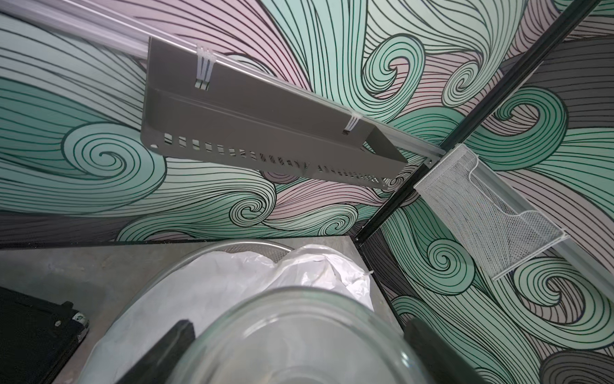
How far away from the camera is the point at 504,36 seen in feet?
1.684

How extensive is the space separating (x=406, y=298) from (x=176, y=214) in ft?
2.384

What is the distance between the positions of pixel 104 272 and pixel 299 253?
1.317 ft

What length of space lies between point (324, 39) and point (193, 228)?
47.2cm

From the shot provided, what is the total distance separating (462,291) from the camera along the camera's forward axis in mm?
646

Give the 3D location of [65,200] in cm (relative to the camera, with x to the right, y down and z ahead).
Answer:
(-42.3, 1.3, 38.2)

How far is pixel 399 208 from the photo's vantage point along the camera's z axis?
31.81 inches

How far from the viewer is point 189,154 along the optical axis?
240mm

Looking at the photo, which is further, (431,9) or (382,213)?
(382,213)

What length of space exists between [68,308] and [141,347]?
26.0 centimetres

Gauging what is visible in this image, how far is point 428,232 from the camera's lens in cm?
72.9

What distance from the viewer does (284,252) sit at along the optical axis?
290mm

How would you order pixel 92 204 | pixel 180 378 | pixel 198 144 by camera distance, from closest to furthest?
pixel 180 378, pixel 198 144, pixel 92 204

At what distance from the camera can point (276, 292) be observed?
0.084 meters

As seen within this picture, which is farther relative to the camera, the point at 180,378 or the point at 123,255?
the point at 123,255

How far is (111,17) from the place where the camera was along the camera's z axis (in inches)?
9.83

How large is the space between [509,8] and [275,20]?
18.35 inches

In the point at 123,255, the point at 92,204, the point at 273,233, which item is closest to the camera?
the point at 92,204

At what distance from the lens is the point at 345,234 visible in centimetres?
88.3

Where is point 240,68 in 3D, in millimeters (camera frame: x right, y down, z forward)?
(-94, -162, 324)

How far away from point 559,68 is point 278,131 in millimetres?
684

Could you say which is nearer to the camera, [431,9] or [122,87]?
[122,87]

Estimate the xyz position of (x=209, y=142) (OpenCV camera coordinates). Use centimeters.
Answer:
(-10.3, -4.8, 23.9)
